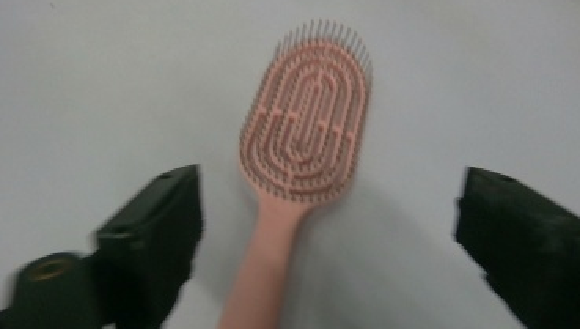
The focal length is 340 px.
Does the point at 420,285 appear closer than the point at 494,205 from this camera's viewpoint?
No

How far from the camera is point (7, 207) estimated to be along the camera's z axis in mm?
187

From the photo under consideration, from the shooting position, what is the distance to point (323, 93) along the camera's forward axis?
233 millimetres

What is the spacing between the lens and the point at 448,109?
0.801ft

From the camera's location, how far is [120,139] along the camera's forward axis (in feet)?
0.690

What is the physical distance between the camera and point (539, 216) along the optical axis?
0.066m

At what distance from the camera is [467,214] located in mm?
86

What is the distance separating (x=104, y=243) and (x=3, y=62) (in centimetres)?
23.6

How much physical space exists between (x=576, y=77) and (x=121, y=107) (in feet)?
1.123

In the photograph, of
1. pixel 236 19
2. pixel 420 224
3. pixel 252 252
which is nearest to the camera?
pixel 252 252

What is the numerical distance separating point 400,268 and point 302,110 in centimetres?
11.4

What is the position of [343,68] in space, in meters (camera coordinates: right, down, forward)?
(0.038, -0.068, 0.243)

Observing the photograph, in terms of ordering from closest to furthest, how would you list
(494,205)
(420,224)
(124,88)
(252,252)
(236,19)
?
(494,205) → (252,252) → (420,224) → (124,88) → (236,19)

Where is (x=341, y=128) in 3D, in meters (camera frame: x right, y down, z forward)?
(0.034, -0.024, 0.225)

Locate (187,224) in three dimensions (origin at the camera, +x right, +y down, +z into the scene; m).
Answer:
(-0.025, 0.015, 0.084)

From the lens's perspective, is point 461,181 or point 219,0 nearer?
point 461,181

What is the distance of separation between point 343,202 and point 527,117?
0.522 ft

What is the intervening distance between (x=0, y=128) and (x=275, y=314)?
195 mm

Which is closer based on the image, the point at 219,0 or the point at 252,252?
the point at 252,252

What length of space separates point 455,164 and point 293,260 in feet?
0.412

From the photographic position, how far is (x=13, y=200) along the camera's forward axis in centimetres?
18.9

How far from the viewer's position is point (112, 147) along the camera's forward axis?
0.207m

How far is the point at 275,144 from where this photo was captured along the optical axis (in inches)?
8.34
